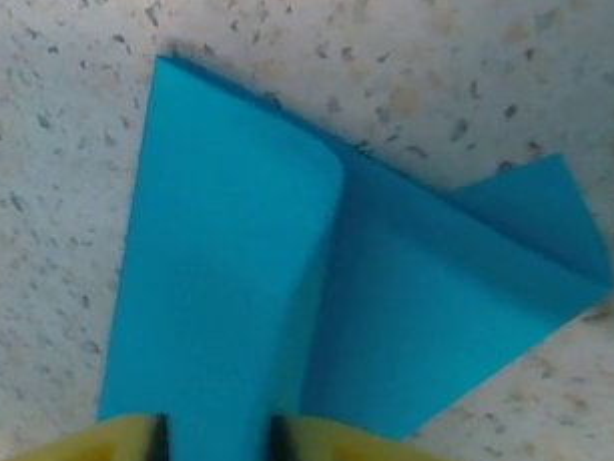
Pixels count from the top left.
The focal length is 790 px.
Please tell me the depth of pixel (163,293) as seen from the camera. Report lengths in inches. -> Roughly 5.9in.
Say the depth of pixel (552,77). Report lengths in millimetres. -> Pixel (552,77) sits about 100mm away.
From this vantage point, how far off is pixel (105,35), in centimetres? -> Looks like 14.3cm.
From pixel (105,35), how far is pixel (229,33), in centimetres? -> roughly 3.1cm
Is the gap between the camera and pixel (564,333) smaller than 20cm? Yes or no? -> Yes.
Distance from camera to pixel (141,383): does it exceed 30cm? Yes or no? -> No.
